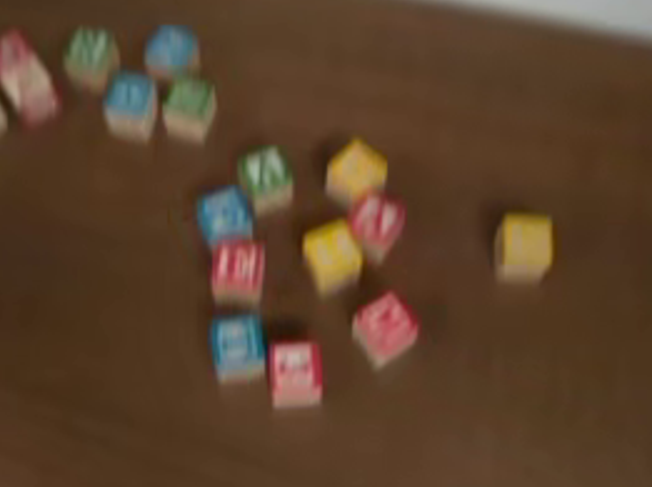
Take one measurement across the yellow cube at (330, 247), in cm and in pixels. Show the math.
True span ≈ 4.3 cm
Edge pixels: (322, 226), (345, 286)
Span in the image = √((345 − 322)² + (286 − 226)²) = 64 px
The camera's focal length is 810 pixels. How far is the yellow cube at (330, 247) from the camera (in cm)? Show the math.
Distance = focal length × true span / span in the image = 810 × 4.3 / 64 = 54.4 cm
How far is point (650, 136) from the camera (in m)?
0.60
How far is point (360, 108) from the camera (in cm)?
61.7
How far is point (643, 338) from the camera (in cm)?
53.1
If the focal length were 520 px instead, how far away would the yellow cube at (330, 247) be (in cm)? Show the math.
Distance = focal length × true span / span in the image = 520 × 4.3 / 64 = 34.9 cm
